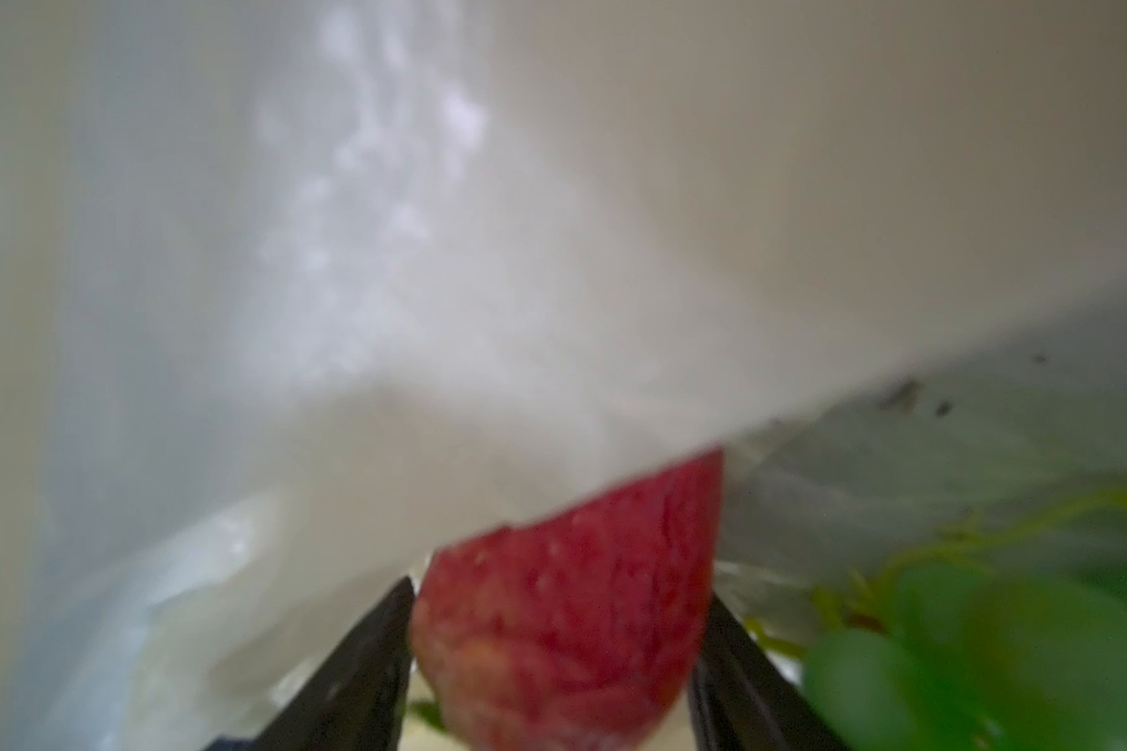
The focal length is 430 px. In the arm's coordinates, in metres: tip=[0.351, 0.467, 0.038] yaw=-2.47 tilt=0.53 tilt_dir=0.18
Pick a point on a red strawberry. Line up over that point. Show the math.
Red strawberry: pixel (605, 616)
Going straight down, the gripper lands at: (536, 600)
Gap right in the picture ≈ 0.021 m
Gap up in the picture ≈ 0.018 m, after correcting for the viewing angle (in raw pixels, the point is below the landing spot)
Picture right, in the arm's axes = (cos(yaw), sin(yaw)) = (cos(-2.47), sin(-2.47)) = (-0.783, -0.622)
Picture up, in the arm's axes = (-sin(yaw), cos(yaw)) = (0.622, -0.783)
Move = gap right · picture right + gap up · picture up = 0.021 · (-0.783, -0.622) + 0.018 · (0.622, -0.783) = (-0.005, -0.027) m
Goal = tip + move = (0.351, 0.467) + (-0.005, -0.027) = (0.346, 0.440) m
Length of the move = √((-0.005)² + (-0.027)²) = 0.027 m
Lined up to begin with (within 0.02 m)? 0.027 ≥ 0.02, so no
